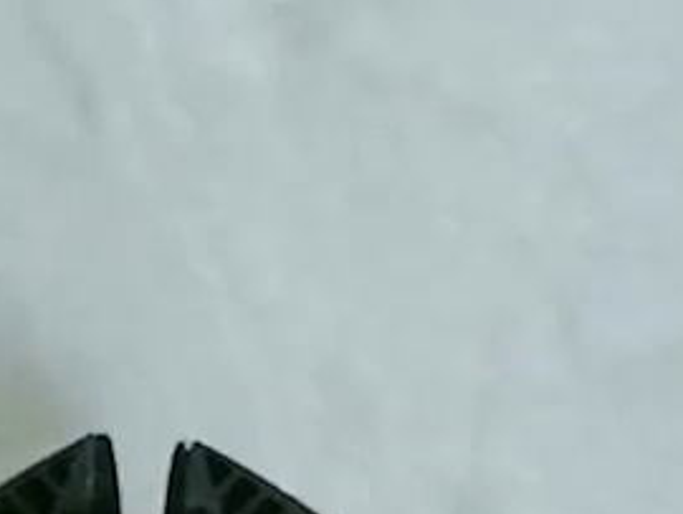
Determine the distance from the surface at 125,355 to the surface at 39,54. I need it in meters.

My estimate is 0.039 m.

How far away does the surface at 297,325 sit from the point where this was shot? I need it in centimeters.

That's 14.7 cm.

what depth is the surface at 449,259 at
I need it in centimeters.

Roughly 15.0 cm from the viewpoint.

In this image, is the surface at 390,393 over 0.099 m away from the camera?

Yes.

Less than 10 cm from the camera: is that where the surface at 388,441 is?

No.

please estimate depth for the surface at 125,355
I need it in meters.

About 0.143 m.

